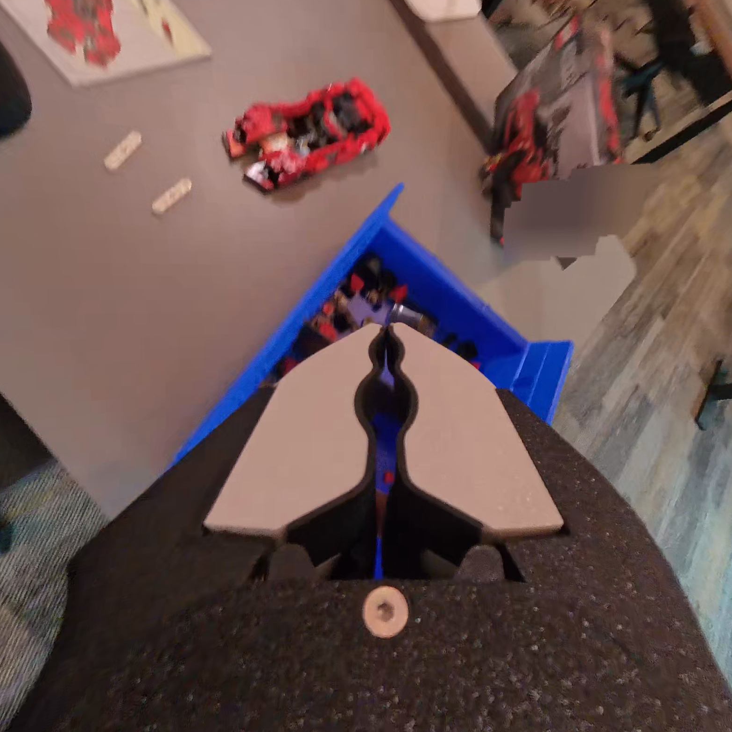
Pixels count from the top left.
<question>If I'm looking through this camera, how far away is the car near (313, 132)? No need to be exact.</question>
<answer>377 millimetres</answer>
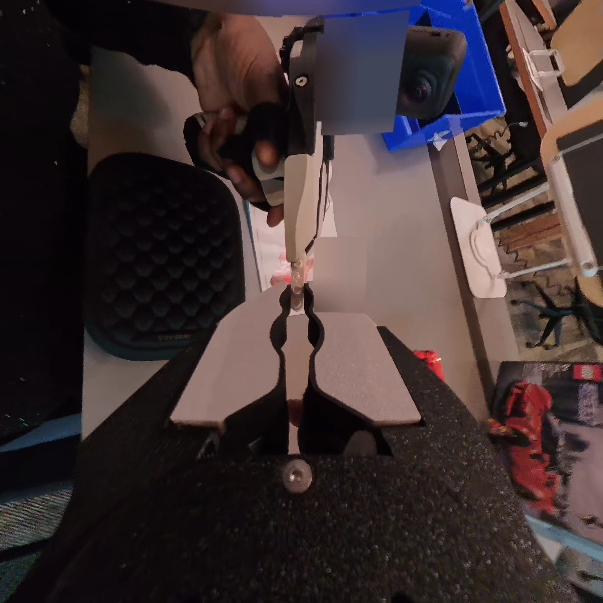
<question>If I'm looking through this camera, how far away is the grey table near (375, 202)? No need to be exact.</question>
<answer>412 millimetres</answer>
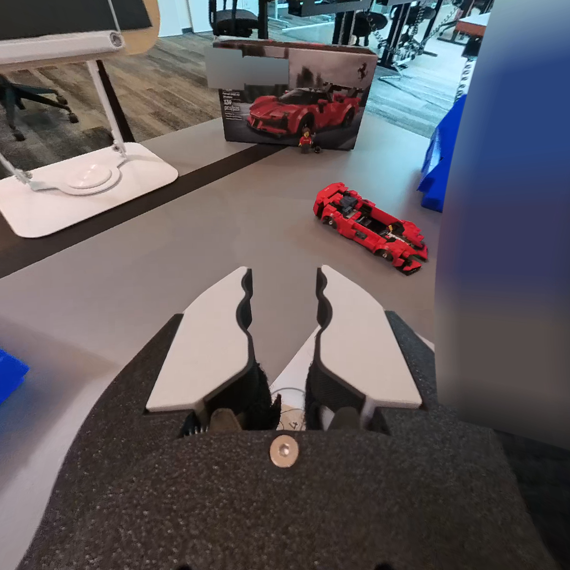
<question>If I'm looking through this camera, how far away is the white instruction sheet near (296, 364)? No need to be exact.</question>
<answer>233 millimetres</answer>
